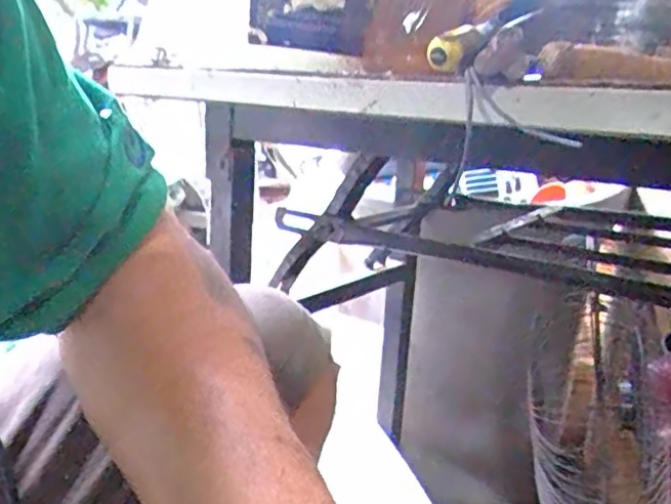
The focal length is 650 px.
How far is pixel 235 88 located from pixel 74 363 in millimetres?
300

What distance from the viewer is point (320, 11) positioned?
1.768 ft

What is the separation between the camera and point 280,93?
0.510 m

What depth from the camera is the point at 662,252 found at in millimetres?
626

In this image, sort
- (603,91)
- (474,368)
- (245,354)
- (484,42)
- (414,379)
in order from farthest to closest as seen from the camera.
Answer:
(414,379), (474,368), (484,42), (603,91), (245,354)

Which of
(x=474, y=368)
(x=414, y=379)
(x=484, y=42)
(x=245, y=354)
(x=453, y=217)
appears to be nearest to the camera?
(x=245, y=354)

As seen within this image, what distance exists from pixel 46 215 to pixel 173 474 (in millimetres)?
118

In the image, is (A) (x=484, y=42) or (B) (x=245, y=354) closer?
(B) (x=245, y=354)

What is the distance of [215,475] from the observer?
0.234 m

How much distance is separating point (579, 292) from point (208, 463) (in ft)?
1.791

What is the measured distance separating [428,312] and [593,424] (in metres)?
0.258

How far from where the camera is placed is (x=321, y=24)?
0.543 meters

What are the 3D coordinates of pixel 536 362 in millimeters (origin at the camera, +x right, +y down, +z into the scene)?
(257, 141, 832)

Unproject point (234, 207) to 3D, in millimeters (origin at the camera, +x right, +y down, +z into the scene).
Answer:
(-94, -41, 604)

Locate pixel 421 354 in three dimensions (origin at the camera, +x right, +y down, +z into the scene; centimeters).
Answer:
(13.0, 15.5, 98.1)

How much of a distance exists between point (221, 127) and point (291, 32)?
4.30 inches

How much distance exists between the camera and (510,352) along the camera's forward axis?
0.856 metres

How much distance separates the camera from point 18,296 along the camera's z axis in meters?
0.282

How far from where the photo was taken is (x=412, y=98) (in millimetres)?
449

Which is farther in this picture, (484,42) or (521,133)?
(484,42)

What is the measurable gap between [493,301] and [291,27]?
0.447m

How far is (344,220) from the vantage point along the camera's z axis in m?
0.607

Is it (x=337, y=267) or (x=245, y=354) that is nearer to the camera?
(x=245, y=354)
